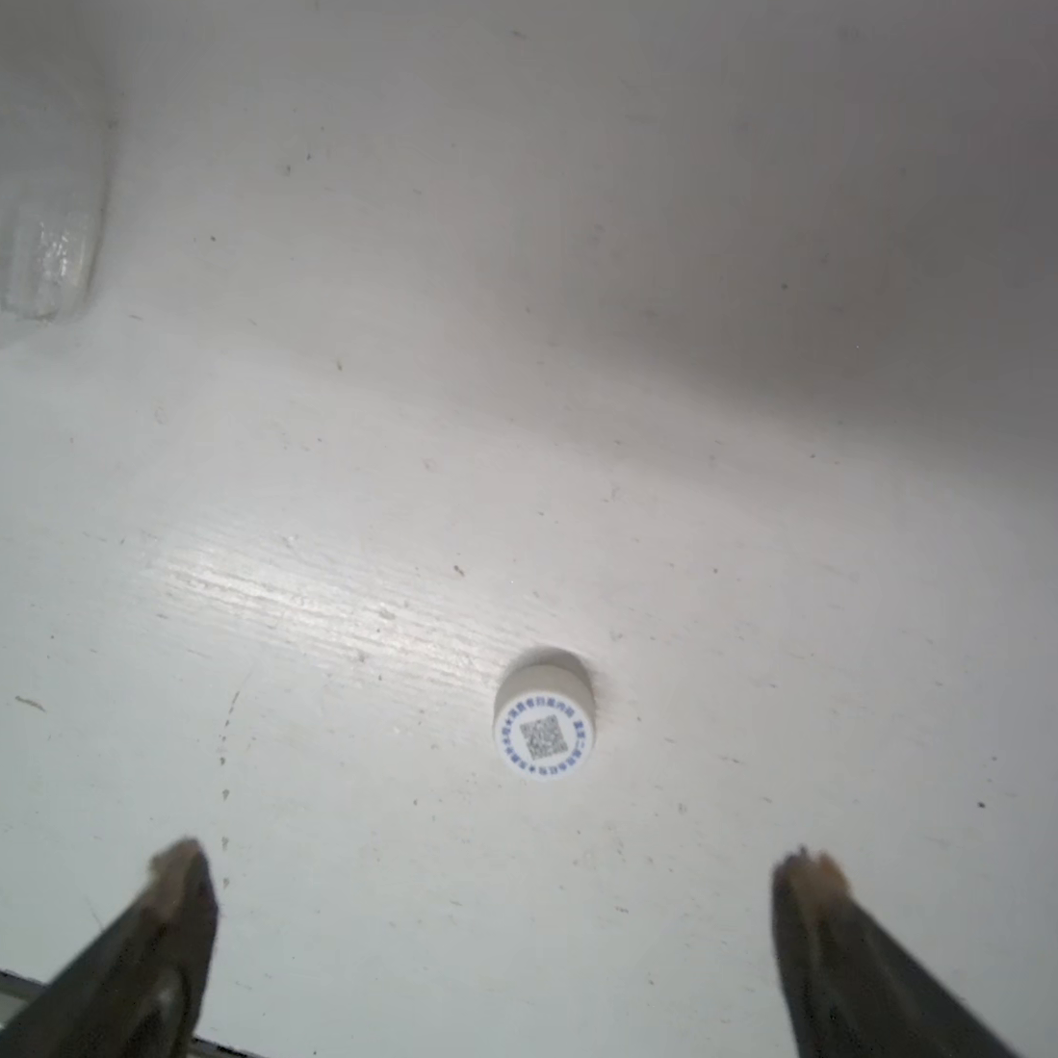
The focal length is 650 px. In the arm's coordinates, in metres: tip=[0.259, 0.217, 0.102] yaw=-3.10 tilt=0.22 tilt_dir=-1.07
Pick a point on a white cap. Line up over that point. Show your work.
White cap: at (546, 732)
Where the gripper would land: (519, 613)
Offset right in the image ~ 0.009 m
Offset up in the image ~ -0.029 m
Image right, in the arm's axes = (cos(yaw), sin(yaw)) = (cos(-3.10), sin(-3.10)) = (-0.999, -0.042)
Image up, in the arm's axes = (-sin(yaw), cos(yaw)) = (0.042, -0.999)
Move = offset right * image right + offset up * image up = 0.009 * (-0.999, -0.042) + (-0.029) * (0.042, -0.999) = (-0.010, 0.029) m
Target = tip + move = (0.259, 0.217) + (-0.010, 0.029) = (0.249, 0.246) m
Length of the move = sqrt((-0.010)**2 + 0.029**2) = 0.031 m
Lined up already (within 0.02 m)? 0.031 >= 0.02, so no
